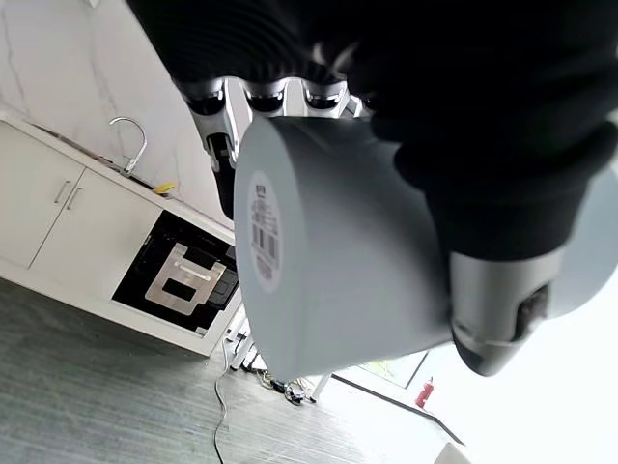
From this vantage point, how far off is the spot at pixel [27, 183] (centimetres)? Tell me briefly. -> Roughly 142.1 centimetres.
Looking at this photo, is the spot at pixel [295, 377] or the spot at pixel [69, 376] farther from where the picture was taken? Answer in a sentence. -> The spot at pixel [69, 376], it's more distant.
Is the spot at pixel [82, 96] less than 110 centimetres away from where the picture was taken? -> no
How distant is the spot at pixel [8, 337] from the spot at pixel [69, 376] (centimetres)? Tell me briefly. -> Around 28.5 centimetres, point to point.
Report the depth value at the spot at pixel [272, 385]. (in centimetres) Answer in a sentence. -> It's about 204.8 centimetres away.
Looking at this photo, would you say the spot at pixel [231, 57] is nearer to the camera than the spot at pixel [8, 337]? -> yes
